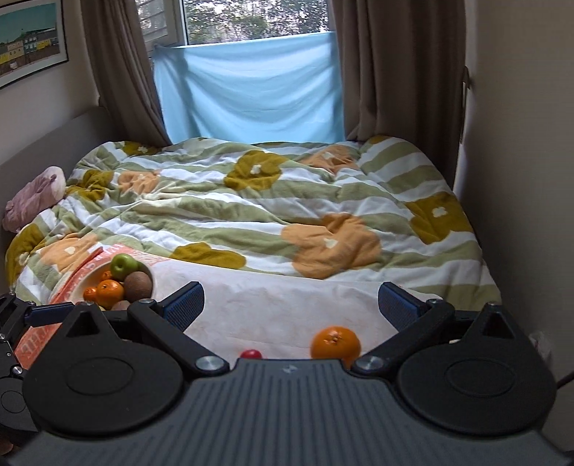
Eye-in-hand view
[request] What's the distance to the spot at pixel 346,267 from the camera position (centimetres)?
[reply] 69.7 cm.
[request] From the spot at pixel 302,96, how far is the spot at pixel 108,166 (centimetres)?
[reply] 114.4 cm.
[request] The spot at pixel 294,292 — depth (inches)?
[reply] 16.5 in.
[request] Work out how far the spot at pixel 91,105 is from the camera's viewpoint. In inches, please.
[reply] 52.2 in.
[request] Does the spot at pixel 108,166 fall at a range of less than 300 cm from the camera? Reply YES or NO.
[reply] YES.
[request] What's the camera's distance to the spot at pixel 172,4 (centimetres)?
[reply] 109.4 cm.
